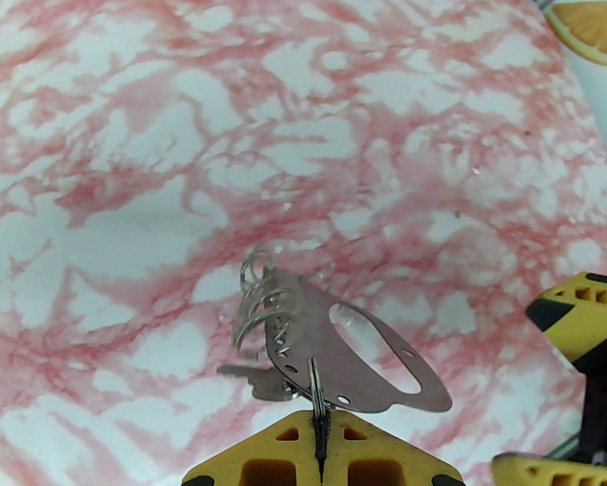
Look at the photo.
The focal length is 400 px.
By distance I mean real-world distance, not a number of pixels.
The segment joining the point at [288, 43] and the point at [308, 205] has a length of 0.176 m.
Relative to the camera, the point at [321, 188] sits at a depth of 0.341 m.
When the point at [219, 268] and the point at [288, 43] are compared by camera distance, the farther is the point at [288, 43].
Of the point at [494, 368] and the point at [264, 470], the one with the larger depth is the point at [494, 368].
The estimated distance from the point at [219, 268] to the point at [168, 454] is 0.152 m.
